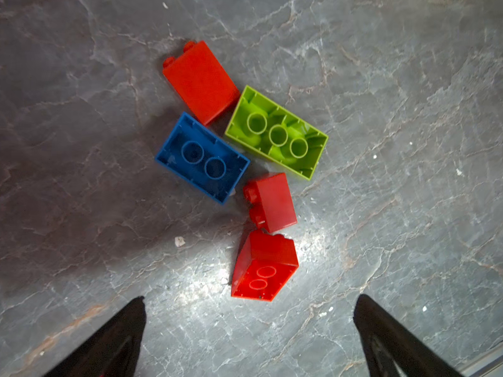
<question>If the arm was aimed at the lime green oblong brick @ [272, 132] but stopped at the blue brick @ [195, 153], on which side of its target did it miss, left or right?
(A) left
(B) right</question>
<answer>(A) left</answer>
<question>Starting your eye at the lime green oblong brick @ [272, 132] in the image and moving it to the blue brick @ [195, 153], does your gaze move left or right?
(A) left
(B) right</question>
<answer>(A) left</answer>
